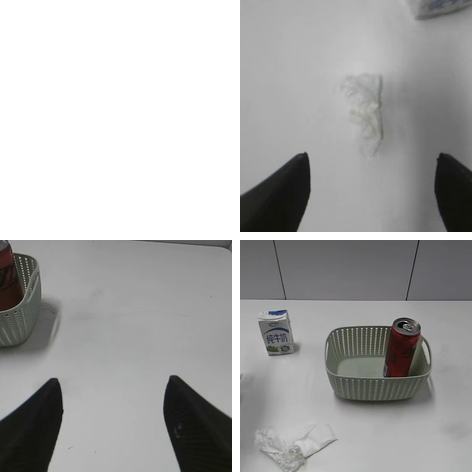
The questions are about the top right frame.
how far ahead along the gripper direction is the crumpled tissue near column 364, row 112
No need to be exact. 14 cm
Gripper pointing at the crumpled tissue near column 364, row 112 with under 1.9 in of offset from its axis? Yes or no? Yes
